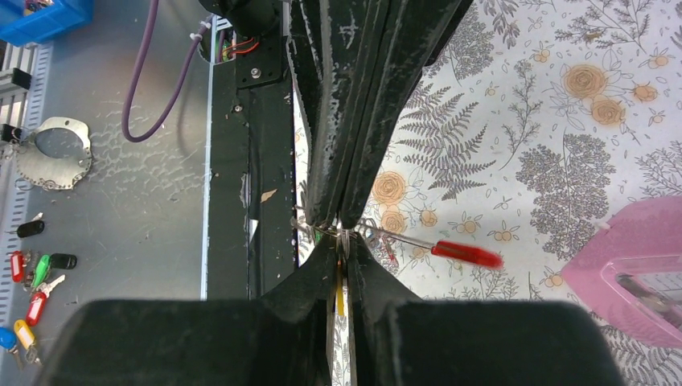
**Question:** From this vantage point, how far off is the spot at column 593, row 43?
(A) 37.4 cm
(B) 22.1 cm
**Answer:** A

**Question:** What depth would a depth sensor at the camera report for the spot at column 546, row 151?
(A) 36.4 cm
(B) 16.7 cm
(C) 173.2 cm
(D) 79.4 cm
**Answer:** A

**Question:** Is the separation between the spot at column 30, row 151 and the camera under 80 cm?
(A) No
(B) Yes
**Answer:** B

**Question:** Estimate the distance that separates the spot at column 44, row 229 and the spot at column 228, row 118.
(A) 11.1 cm
(B) 6.3 cm
(C) 19.7 cm
(D) 34.8 cm
**Answer:** D

**Question:** I'm checking: the spot at column 228, row 118 further than 20 cm from the camera?
(A) Yes
(B) No
**Answer:** A

**Question:** Looking at this photo, what's the depth of the spot at column 44, row 229?
(A) 26.2 cm
(B) 53.4 cm
(C) 12.8 cm
**Answer:** B

**Question:** the spot at column 575, row 268 or the spot at column 314, row 25 nearer to camera
(A) the spot at column 314, row 25
(B) the spot at column 575, row 268
**Answer:** A

